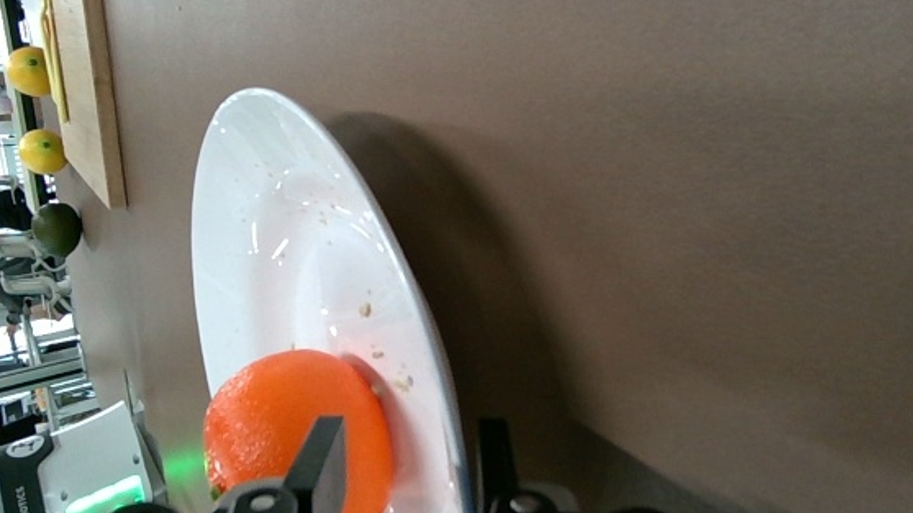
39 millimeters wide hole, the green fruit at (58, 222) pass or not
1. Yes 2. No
2.
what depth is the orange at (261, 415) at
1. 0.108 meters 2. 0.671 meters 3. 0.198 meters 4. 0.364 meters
3.
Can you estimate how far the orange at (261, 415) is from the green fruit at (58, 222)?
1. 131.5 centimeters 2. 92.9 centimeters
2.
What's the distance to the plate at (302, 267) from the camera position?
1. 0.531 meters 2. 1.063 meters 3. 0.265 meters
3.
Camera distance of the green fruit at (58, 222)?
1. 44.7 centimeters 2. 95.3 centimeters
2.
